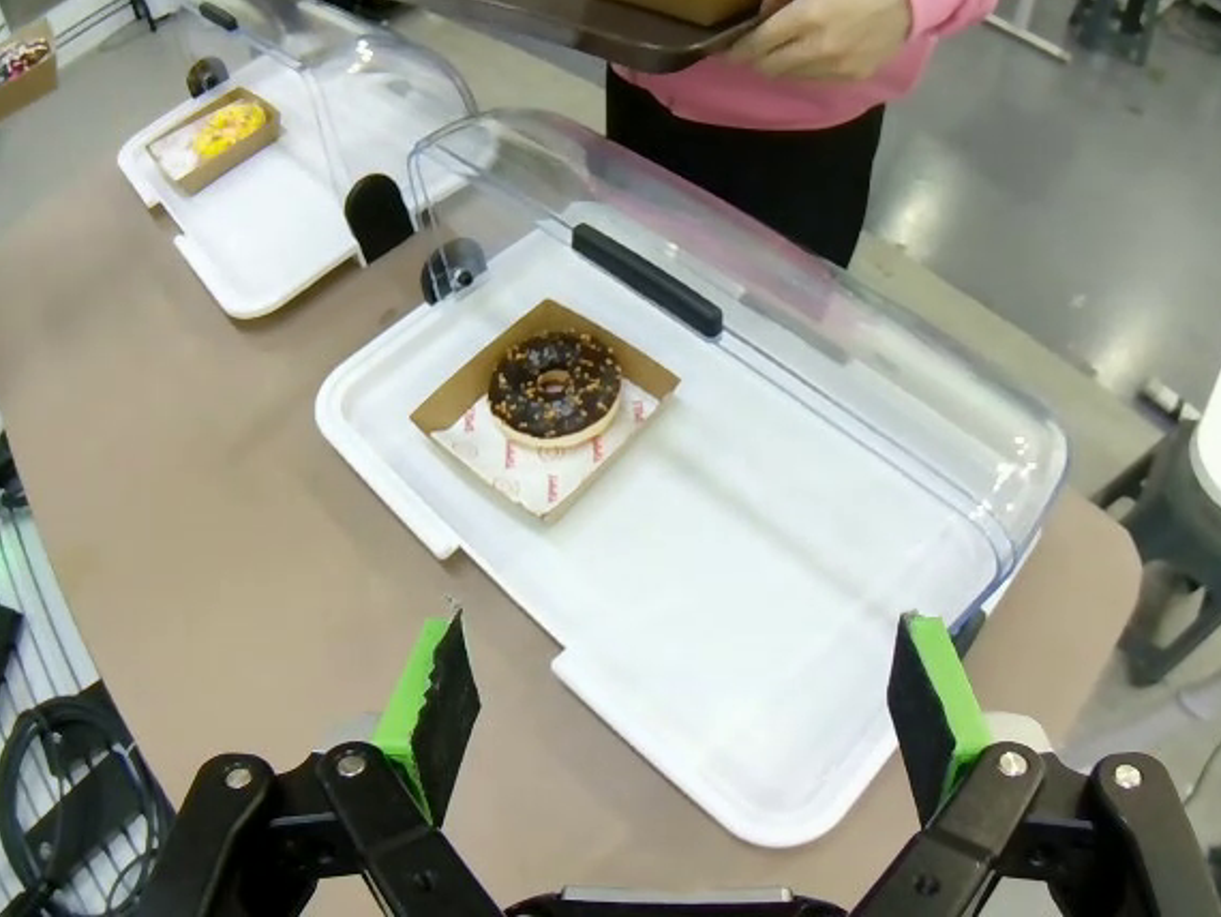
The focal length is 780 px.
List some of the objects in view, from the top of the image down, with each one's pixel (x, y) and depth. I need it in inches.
cardboard food tray: [208, 172]; 28.0 in
chocolate donut: [549, 388]; 21.0 in
cardboard food tray: [448, 410]; 21.1 in
white tray with clear lid: [823, 468]; 20.7 in

